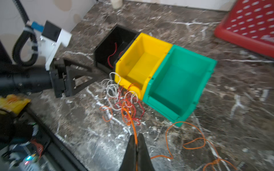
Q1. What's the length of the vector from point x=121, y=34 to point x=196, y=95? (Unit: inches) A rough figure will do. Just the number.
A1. 14

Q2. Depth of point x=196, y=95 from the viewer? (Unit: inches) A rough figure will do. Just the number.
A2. 9

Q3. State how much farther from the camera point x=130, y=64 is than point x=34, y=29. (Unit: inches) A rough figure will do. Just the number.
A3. 6

